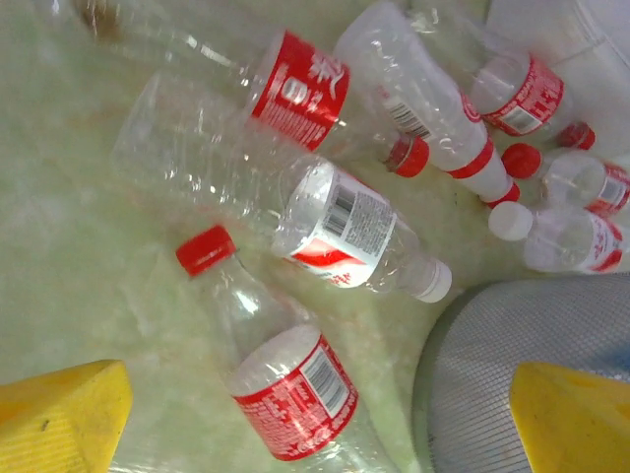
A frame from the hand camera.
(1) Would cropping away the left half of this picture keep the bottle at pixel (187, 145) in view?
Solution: no
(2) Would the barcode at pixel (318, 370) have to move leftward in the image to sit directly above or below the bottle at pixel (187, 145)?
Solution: yes
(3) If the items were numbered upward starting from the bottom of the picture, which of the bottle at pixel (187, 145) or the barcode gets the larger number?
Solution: the bottle
